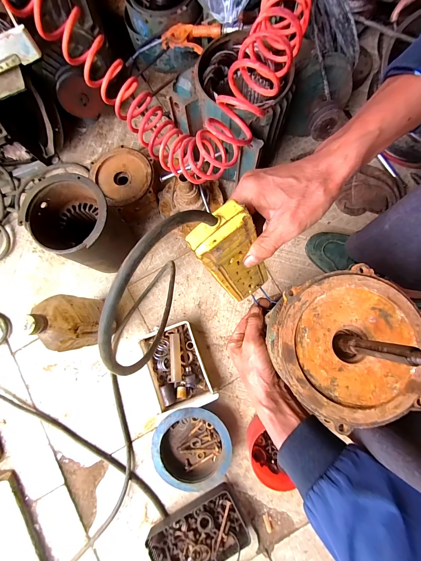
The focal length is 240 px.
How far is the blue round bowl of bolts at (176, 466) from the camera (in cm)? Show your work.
Endpoints: (191, 407), (191, 492)
Real span ≈ 17.2 cm
Apparent span = 492 − 407 = 85 px
Distance = focal length × real span / apparent span = 240 × 17.2 / 85 = 48.6 cm
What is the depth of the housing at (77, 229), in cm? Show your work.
Endpoints: (31, 189), (128, 254)
Real span ≈ 22.8 cm
Apparent span = √((128 − 31)² + (254 − 189)²) = 117 px
Distance = focal length × real span / apparent span = 240 × 22.8 / 117 = 46.8 cm
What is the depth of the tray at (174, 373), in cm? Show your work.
Endpoints: (169, 326), (200, 406)
Real span ≈ 18.2 cm
Apparent span = √((200 − 169)² + (406 − 326)²) = 86 px
Distance = focal length × real span / apparent span = 240 × 18.2 / 86 = 50.8 cm
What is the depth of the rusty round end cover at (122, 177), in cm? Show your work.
Endpoints: (102, 191), (148, 159)
Real span ≈ 12.9 cm
Apparent span = √((148 − 102)² + (191 − 159)²) = 56 px
Distance = focal length × real span / apparent span = 240 × 12.9 / 56 = 55.3 cm
